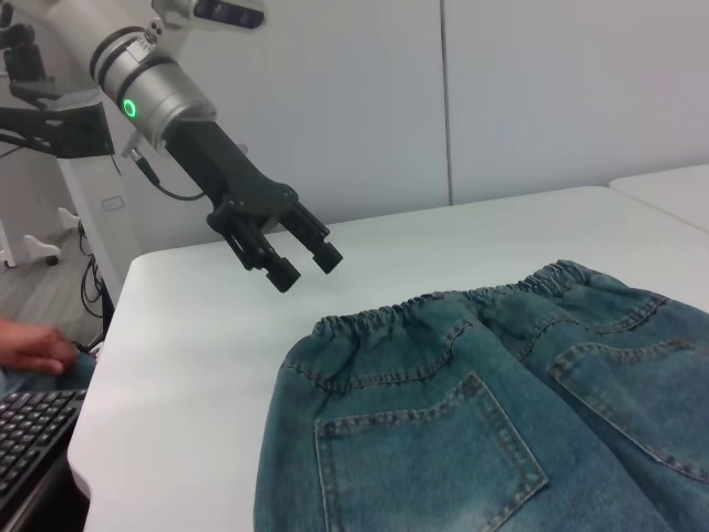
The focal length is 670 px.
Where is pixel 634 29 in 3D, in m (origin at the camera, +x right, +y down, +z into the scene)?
(0.312, -0.273, 0.776)

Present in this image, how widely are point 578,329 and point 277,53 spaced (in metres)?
0.452

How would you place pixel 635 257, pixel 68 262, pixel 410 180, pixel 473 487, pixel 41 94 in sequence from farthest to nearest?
pixel 68 262 → pixel 41 94 → pixel 410 180 → pixel 635 257 → pixel 473 487

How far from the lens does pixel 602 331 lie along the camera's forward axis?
46.7cm

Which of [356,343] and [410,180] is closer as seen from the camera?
[356,343]

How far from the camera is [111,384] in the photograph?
50.7cm

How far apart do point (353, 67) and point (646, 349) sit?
1.469 feet

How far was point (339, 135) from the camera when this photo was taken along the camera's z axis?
767 millimetres

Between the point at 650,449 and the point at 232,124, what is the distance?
0.550 meters

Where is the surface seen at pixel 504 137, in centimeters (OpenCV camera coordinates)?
(17.0, -15.4, 80.1)

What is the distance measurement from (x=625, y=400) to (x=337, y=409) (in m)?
0.171

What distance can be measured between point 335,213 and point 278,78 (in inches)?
6.69

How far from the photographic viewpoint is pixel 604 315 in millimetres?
480

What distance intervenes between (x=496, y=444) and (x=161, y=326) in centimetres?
34.2

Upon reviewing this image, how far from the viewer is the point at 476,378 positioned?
411mm

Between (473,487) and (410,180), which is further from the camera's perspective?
(410,180)

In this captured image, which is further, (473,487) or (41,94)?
(41,94)

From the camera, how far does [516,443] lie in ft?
1.169

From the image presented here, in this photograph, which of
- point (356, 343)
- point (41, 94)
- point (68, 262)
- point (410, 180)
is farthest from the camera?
point (68, 262)

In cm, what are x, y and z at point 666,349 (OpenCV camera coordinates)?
(19.9, 5.4, 44.2)

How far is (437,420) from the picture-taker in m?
0.402

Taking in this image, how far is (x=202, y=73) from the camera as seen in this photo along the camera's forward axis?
719 millimetres

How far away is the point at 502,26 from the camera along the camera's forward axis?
74.8 centimetres
